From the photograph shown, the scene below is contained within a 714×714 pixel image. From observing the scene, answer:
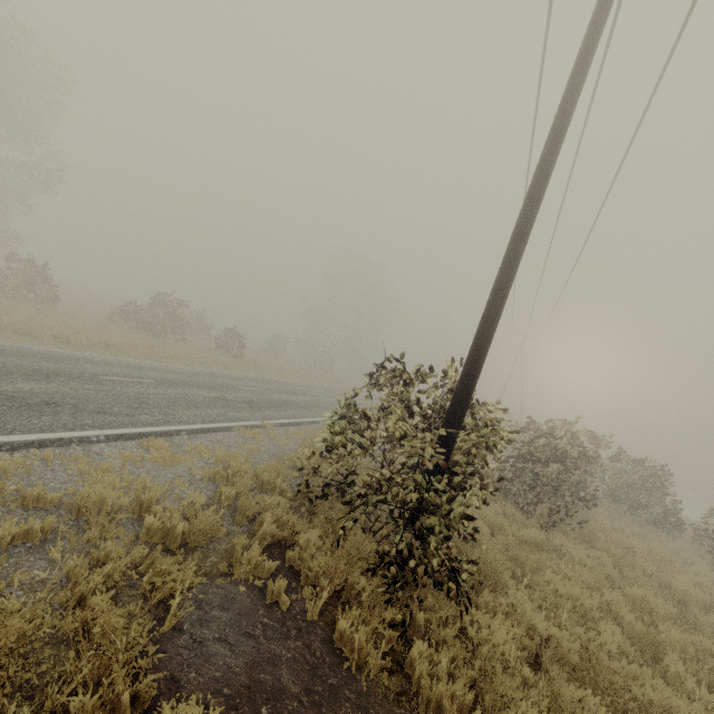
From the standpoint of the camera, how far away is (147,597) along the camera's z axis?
402cm

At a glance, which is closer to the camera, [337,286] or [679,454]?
[337,286]

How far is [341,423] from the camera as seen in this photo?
6.32 meters

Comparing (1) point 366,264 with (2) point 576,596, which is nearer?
(2) point 576,596

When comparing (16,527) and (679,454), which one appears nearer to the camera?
(16,527)

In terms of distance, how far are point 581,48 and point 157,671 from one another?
9.18 metres

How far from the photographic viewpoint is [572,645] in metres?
4.87

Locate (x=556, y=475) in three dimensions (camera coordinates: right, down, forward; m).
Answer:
(6.22, 3.71, 11.16)

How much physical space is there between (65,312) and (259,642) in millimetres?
24476

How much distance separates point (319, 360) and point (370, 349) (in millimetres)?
11104

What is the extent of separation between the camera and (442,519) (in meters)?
4.56

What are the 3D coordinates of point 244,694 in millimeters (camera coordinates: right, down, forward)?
(-1059, 3189, 3373)

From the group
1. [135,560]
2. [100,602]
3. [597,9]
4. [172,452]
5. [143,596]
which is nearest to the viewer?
[100,602]

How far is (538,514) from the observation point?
1091 cm

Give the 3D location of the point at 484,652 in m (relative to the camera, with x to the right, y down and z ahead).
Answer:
(1.55, 3.58, 4.33)

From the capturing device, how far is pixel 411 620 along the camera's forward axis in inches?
189

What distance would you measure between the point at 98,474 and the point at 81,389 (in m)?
4.08

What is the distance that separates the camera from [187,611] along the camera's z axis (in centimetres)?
409

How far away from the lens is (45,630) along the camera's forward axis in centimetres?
324

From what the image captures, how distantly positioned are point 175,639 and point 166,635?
106mm

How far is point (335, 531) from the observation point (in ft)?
20.4

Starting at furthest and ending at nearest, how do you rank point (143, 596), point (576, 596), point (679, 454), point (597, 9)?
point (679, 454) > point (576, 596) > point (597, 9) > point (143, 596)
